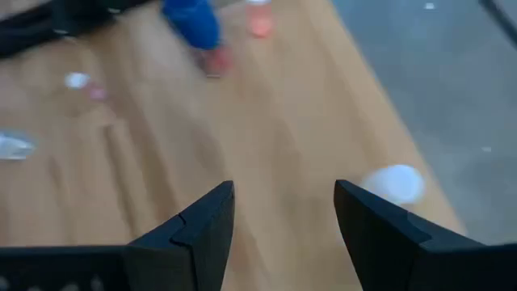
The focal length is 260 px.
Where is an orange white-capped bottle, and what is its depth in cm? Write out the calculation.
Position in the image: (257, 29)
Opposite edges: (248, 19), (272, 17)
Span in the image = sqrt((272 - 248)^2 + (19 - 17)^2) = 24 px
True span: about 3.0 cm
Depth = focal length * true span / span in the image = 260 * 3.0 / 24 = 32.5 cm
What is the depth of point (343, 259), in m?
0.256
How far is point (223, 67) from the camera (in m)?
0.309
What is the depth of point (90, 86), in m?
0.481
